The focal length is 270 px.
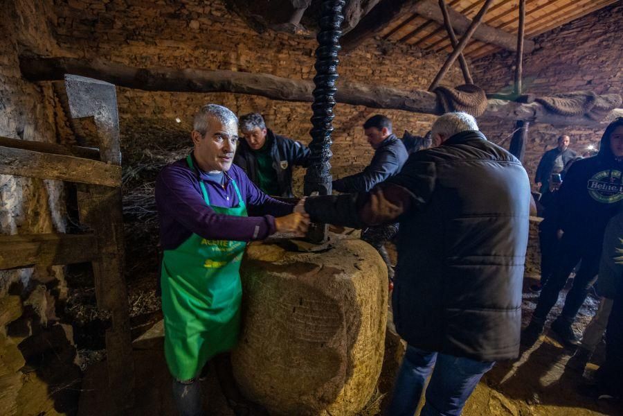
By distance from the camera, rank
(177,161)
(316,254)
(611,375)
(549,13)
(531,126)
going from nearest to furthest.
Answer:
(177,161) < (316,254) < (611,375) < (549,13) < (531,126)

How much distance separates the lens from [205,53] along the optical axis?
5648 mm

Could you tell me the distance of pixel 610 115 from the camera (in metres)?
6.14

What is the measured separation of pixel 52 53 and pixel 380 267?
6247 mm

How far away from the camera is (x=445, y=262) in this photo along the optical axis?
1.46 m

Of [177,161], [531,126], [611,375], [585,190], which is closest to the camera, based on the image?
[177,161]

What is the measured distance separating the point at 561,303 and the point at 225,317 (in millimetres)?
6143

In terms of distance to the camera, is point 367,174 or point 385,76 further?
point 385,76

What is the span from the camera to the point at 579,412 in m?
2.57

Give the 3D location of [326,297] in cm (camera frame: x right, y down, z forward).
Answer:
(9, 54, 162)

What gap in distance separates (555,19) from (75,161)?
10.2 m

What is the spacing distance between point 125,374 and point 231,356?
0.72m

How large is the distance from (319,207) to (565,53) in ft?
31.3

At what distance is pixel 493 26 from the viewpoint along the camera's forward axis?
7043 mm

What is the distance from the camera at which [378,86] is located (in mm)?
4410

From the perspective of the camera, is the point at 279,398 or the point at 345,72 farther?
the point at 345,72

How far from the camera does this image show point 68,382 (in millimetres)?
2109

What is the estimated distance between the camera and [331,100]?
74.2 inches

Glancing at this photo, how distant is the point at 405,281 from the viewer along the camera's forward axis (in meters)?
1.60

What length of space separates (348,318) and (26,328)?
247cm

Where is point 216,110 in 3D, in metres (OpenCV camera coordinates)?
(-0.57, -0.58, 1.58)

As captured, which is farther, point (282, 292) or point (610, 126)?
point (610, 126)

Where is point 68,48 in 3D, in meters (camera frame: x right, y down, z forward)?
(-4.36, -2.85, 4.79)
